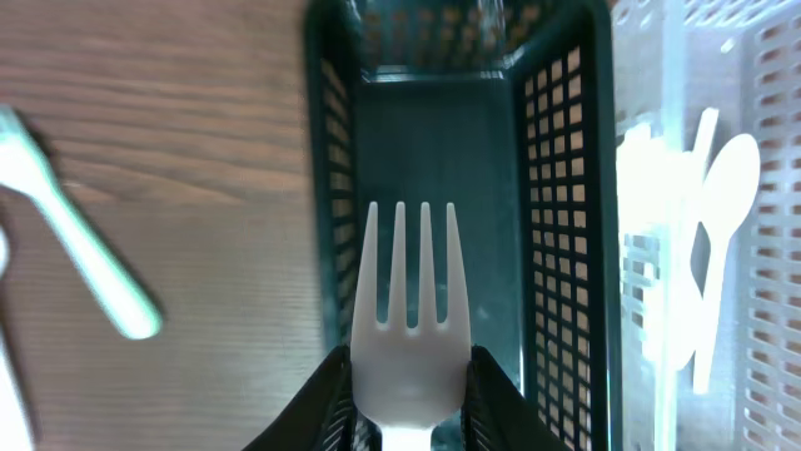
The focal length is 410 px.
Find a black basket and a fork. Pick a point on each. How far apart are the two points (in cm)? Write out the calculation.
Black basket: at (463, 110), depth ≈ 24.8 cm
Fork: at (409, 362), depth ≈ 8.7 cm
Offset across the image ≈ 10.5 cm
Depth offset = 24.8 − 8.7 = 16.1 cm
Total distance = √(offset across the image² + depth offset²) = √(10.5² + 16.1²) = 19.2 cm
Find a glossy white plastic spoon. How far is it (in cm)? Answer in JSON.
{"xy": [732, 177], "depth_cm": 25.8}
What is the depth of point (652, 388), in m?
0.27
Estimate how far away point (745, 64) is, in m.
0.26
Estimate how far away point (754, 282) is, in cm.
25.8
